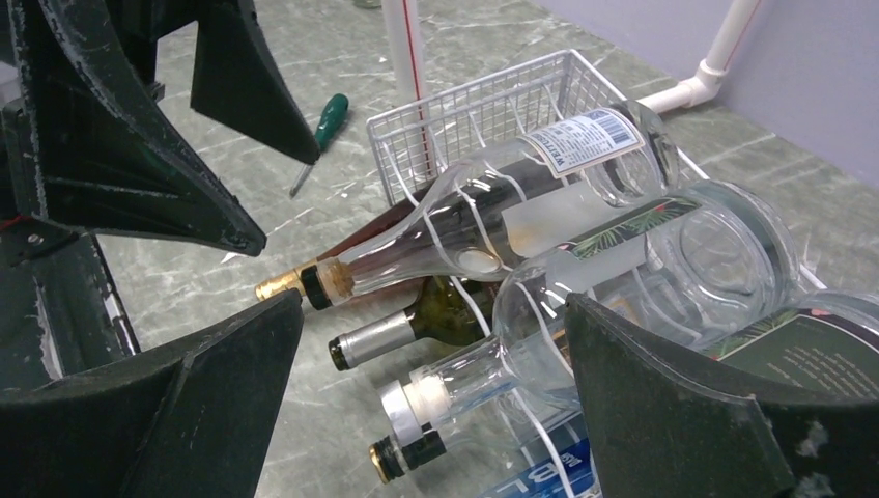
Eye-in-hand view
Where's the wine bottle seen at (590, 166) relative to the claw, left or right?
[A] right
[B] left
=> A
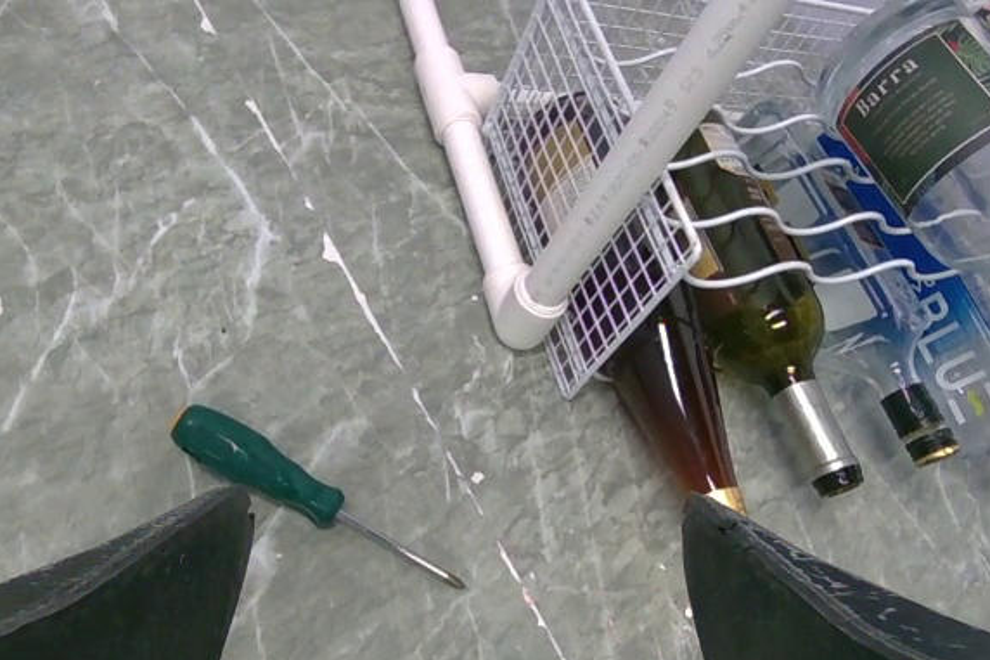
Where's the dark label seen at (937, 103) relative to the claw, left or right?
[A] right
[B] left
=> A
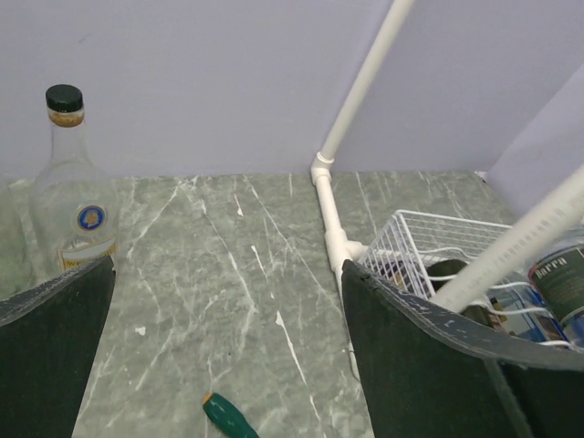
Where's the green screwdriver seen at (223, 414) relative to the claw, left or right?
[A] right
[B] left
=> B
